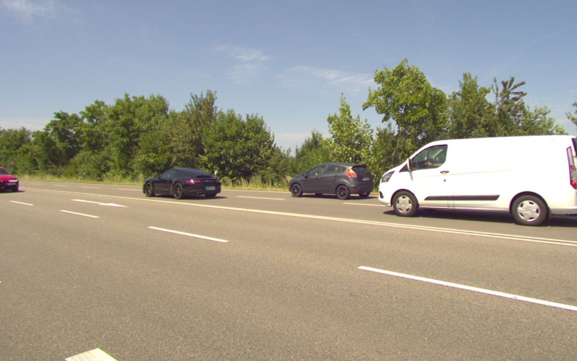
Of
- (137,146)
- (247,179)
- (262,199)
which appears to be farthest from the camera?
(137,146)

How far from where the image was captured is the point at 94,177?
161 feet

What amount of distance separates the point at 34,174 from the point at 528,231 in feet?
235

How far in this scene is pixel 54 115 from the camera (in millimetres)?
59999

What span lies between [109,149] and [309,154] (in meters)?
28.5

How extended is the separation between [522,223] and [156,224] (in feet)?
29.1

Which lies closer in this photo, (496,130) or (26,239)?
(26,239)

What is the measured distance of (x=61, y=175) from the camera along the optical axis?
59.4 m

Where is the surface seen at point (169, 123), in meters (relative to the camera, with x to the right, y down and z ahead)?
(-11.45, -5.36, 40.93)

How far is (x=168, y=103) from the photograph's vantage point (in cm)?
4613

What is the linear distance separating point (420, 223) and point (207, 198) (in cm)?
886

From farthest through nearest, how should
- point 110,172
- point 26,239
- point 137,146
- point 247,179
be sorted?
point 110,172 → point 137,146 → point 247,179 → point 26,239

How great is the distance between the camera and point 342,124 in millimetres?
25876

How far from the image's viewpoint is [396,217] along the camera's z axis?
11180mm

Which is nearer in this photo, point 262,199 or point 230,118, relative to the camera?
point 262,199

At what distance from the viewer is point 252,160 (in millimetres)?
35694

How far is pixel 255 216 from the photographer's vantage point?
38.7 ft

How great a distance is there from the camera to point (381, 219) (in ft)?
35.8

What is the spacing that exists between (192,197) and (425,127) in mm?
12057

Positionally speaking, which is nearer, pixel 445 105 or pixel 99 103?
pixel 445 105

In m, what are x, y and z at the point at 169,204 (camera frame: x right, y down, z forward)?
(-4.55, 0.87, 16.35)

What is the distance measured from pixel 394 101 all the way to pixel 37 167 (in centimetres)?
6200

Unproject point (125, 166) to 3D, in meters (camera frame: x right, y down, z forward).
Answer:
(-16.91, -1.48, 44.33)
